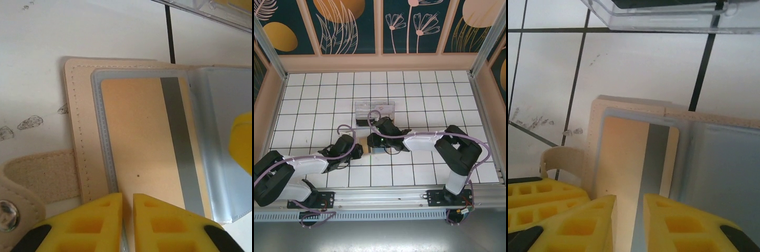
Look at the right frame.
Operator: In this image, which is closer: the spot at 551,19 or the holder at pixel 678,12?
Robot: The holder at pixel 678,12.
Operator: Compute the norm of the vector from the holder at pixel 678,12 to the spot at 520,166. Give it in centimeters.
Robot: 20.2cm.
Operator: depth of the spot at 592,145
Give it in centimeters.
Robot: 15.1cm.
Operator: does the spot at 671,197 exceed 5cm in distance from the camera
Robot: Yes.
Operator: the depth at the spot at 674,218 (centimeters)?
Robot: 7.0cm.
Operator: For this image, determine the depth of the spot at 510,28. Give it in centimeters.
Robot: 23.0cm.
